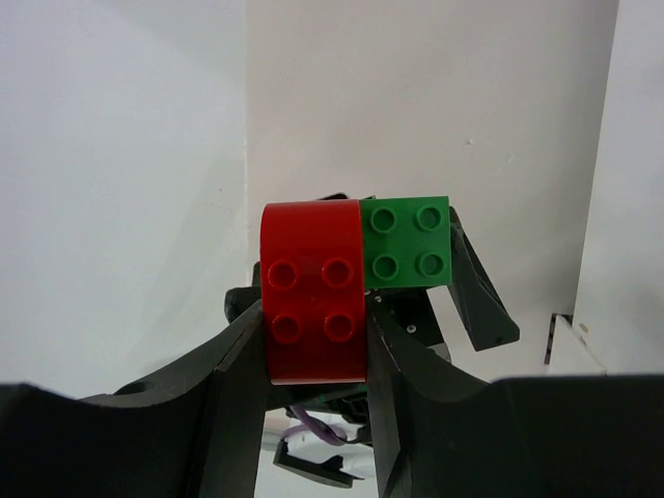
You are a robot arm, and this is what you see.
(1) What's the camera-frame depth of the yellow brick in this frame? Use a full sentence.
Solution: I can't tell, because I don't see any yellow brick.
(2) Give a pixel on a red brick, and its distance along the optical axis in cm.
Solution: (313, 300), 12.4 centimetres
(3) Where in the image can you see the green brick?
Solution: (407, 244)
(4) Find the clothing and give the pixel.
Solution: I'd need a view that shows the clothing, and this one doesn't.
